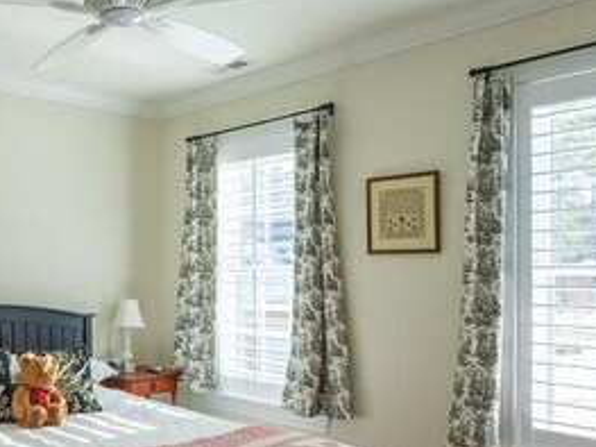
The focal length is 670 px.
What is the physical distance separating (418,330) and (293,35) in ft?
5.45

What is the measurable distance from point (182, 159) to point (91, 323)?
1335mm

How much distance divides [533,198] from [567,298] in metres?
0.46

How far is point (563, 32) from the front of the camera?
3286 millimetres

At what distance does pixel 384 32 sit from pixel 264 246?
1392 mm

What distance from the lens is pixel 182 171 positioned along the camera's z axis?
4800 millimetres

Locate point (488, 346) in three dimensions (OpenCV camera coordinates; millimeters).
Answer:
(819, 563, 3209)

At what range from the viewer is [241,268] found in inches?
174

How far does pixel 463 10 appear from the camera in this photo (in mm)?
3505

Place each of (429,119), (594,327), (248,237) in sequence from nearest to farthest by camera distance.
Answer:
(594,327) → (429,119) → (248,237)

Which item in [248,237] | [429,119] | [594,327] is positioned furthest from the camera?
[248,237]

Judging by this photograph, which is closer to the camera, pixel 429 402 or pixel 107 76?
pixel 429 402

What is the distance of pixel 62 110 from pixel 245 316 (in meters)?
1.84

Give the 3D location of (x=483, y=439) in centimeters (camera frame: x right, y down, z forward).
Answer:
(81, 98, 317)

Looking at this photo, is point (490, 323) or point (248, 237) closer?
point (490, 323)

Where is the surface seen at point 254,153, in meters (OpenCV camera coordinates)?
(-0.30, -0.44, 4.40)

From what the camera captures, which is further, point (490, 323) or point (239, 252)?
point (239, 252)

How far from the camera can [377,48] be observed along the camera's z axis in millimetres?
3814

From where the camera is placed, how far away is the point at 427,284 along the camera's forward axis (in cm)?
356

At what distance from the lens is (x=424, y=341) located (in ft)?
11.6

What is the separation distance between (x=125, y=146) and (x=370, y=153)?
6.07 feet

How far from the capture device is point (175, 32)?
8.61 feet

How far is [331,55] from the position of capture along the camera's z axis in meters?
3.98
